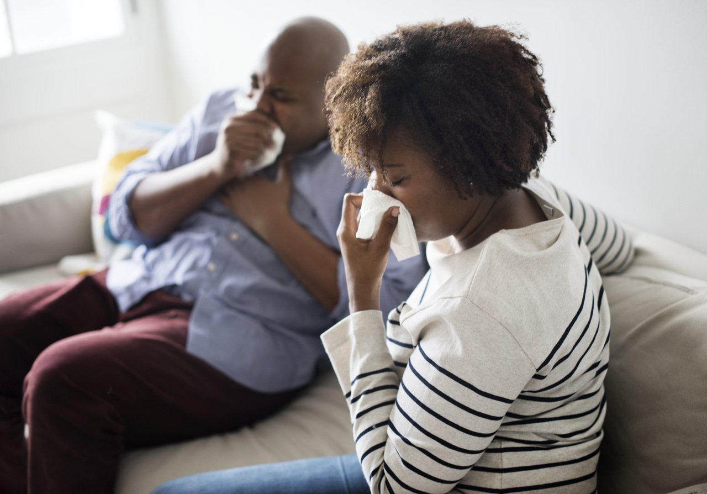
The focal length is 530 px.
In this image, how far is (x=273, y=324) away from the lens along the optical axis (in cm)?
132

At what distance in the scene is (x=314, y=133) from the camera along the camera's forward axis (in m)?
1.36

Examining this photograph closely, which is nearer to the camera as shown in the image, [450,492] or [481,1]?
[450,492]

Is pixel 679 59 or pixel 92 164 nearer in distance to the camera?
pixel 679 59

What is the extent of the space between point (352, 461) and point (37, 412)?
2.01ft

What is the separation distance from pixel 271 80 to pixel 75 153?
1959 mm

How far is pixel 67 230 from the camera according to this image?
5.93ft

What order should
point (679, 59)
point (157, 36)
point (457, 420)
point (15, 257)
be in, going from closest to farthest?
point (457, 420) < point (679, 59) < point (15, 257) < point (157, 36)

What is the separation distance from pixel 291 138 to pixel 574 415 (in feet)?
3.03

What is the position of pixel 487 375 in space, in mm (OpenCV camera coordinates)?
(166, 159, 662)

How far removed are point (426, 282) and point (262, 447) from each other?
55 cm

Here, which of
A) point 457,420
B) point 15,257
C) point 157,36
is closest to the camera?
point 457,420

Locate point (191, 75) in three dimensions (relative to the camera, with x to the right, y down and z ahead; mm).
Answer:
(-835, -883, 2746)

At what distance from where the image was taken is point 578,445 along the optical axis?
0.77 m

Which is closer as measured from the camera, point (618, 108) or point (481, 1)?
point (618, 108)

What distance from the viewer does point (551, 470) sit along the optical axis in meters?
0.75

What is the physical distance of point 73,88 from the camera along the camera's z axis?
265 cm

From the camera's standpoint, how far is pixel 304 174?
55.0 inches

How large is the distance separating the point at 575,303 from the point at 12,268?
1.73 meters

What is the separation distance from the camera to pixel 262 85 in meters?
1.32

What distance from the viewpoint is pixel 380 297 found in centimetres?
121

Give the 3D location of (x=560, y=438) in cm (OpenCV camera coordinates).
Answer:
(29, 27, 75)

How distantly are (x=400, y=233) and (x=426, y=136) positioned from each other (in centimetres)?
17
